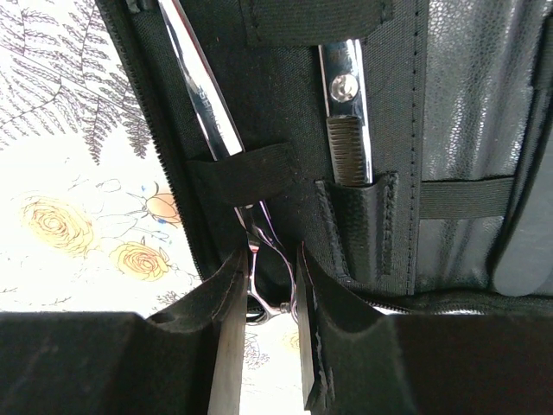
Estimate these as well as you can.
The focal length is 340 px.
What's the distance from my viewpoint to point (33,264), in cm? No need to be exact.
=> It's 17 centimeters away.
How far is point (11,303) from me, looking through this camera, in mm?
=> It's 191 millimeters away.
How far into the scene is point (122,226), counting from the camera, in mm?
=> 153 millimeters from the camera.
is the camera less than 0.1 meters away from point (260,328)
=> No
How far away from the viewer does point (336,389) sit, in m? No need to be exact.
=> Approximately 0.06 meters.
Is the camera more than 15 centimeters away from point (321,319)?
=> No
